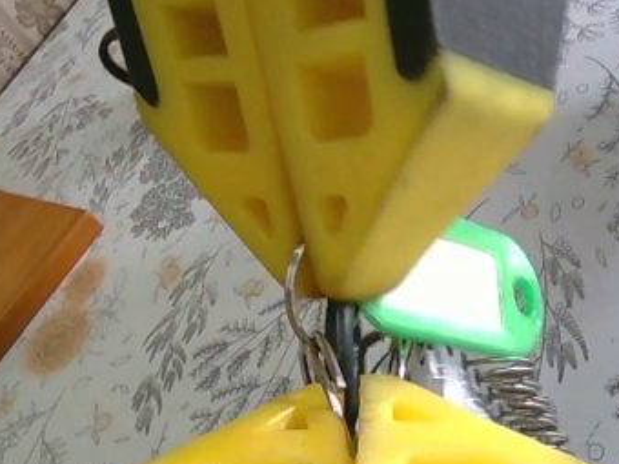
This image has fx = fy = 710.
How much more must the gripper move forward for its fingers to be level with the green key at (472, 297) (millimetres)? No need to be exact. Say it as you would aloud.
Twenty-six millimetres
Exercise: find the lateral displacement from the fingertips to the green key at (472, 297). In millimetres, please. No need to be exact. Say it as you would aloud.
Right by nineteen millimetres
